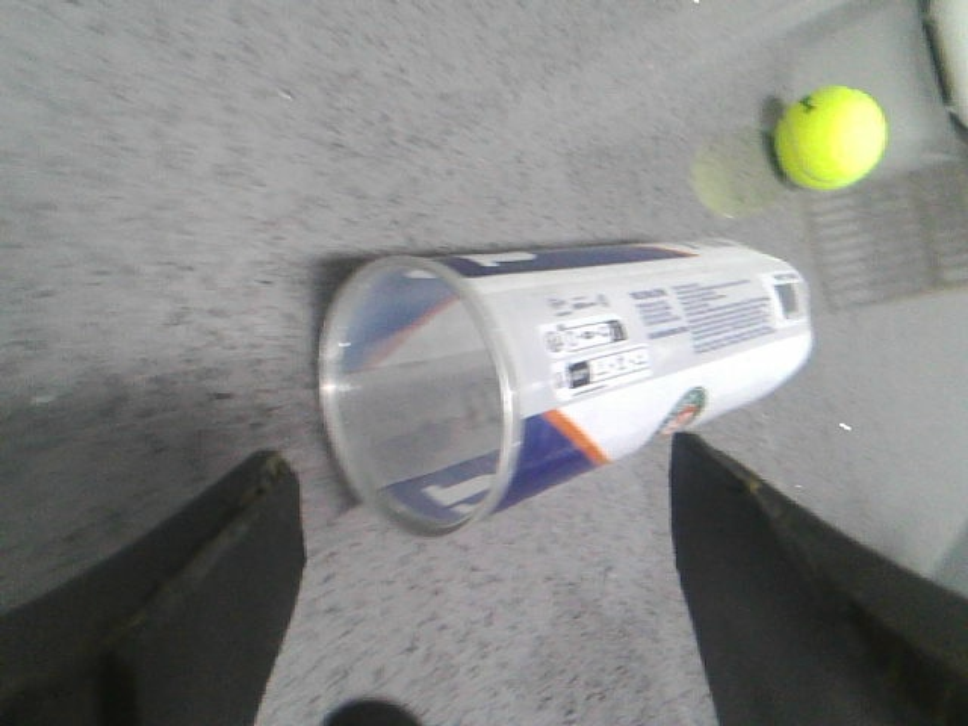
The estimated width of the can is 0.06 m.
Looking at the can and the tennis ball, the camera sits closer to the can.
